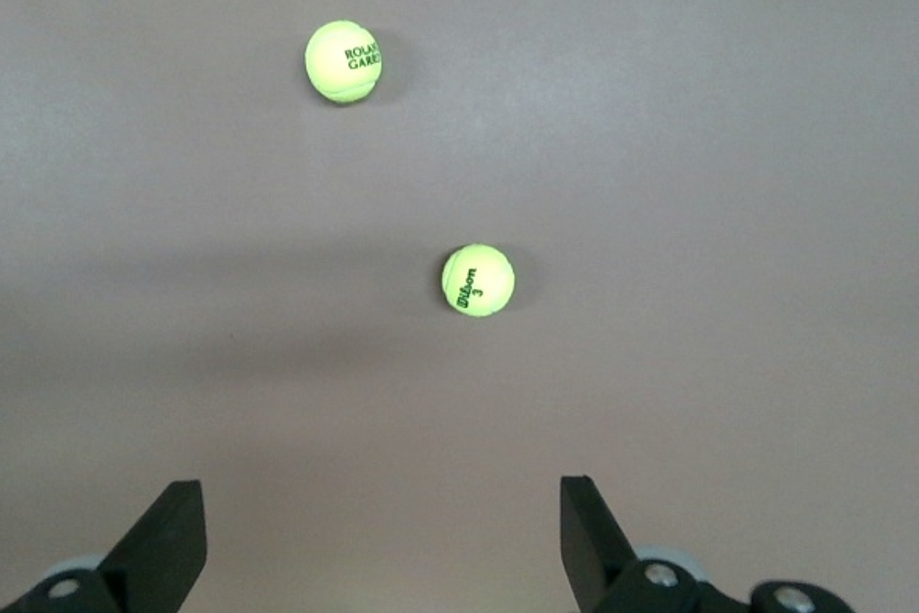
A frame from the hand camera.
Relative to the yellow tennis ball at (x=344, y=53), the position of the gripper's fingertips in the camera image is lower.
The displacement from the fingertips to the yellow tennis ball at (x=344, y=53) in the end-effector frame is 5 cm to the left, 20 cm up and 38 cm forward.
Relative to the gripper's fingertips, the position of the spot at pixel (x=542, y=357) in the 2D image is higher.
